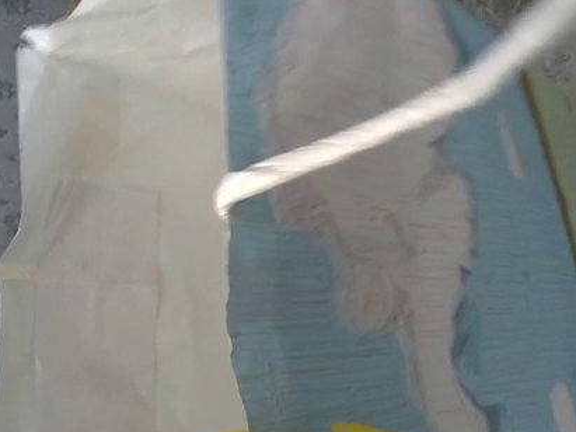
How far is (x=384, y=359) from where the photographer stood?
108mm

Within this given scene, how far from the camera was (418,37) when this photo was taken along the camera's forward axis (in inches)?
5.48

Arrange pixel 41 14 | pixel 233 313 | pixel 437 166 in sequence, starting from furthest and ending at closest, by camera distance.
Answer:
pixel 41 14 > pixel 437 166 > pixel 233 313

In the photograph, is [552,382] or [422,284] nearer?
[422,284]

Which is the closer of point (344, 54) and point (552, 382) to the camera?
point (344, 54)

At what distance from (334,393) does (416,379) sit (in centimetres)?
2.6

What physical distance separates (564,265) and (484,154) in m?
0.05

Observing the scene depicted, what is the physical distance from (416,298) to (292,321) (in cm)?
3.9

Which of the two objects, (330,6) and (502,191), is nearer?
(330,6)

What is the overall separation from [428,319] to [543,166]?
0.08 meters

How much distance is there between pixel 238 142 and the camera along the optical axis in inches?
3.86

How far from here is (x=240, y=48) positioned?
10.4 cm

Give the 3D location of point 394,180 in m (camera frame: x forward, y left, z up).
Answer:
(0.124, -0.024, 0.008)

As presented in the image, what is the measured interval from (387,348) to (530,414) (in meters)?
0.06

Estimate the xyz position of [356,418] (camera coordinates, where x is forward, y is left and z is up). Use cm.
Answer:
(9.9, -1.3, -3.7)

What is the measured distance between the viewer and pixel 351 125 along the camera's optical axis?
4.61 inches

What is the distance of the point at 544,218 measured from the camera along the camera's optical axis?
165mm

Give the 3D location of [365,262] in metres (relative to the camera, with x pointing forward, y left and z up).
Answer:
(0.112, -0.016, -0.010)

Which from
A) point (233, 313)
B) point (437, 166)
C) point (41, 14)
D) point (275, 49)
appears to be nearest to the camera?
point (233, 313)

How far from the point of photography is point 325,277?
103 mm

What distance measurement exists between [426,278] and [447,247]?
12 millimetres

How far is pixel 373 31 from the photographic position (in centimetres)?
12.8

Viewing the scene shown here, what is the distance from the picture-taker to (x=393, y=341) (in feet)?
0.37
